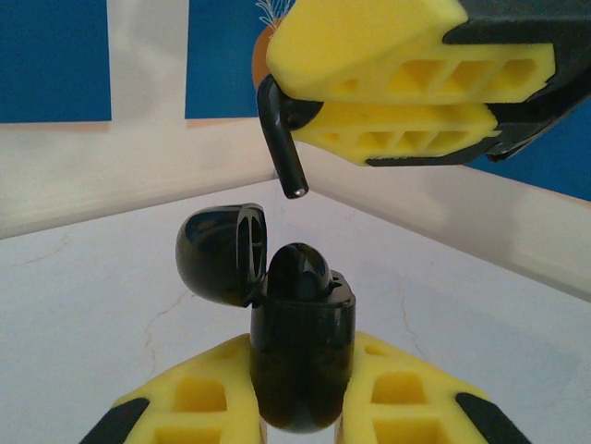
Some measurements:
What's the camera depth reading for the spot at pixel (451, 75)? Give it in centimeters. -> About 8.3 cm.
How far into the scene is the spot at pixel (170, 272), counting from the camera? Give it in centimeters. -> About 41.9 cm.
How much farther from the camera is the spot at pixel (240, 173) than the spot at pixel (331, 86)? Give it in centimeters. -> About 67.9 cm.
